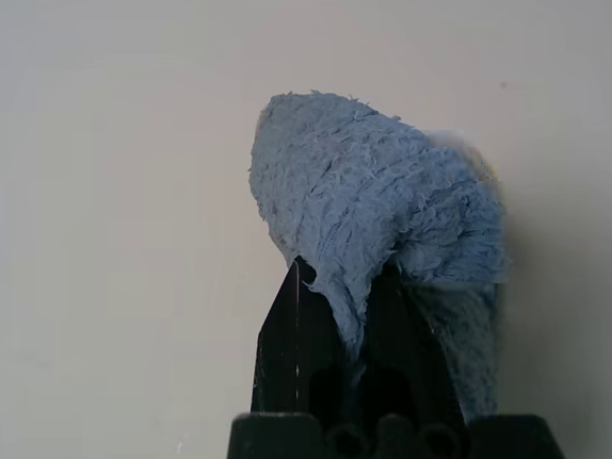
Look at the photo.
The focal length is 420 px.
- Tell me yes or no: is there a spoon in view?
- No, there is no spoon.
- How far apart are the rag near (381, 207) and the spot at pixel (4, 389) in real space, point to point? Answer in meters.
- 0.194 meters.
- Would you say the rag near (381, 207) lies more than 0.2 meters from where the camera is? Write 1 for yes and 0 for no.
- 0
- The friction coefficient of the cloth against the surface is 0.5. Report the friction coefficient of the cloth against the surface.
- The cloth's friction coefficient against the surface is 0.5.
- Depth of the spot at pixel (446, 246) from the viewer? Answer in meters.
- 0.103 meters.
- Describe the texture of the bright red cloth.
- The cloth is blue, not red; it looks fuzzy.
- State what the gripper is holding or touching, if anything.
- The gripper is holding a fuzzy blue cloth.
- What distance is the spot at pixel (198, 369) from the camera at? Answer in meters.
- 0.176 meters.
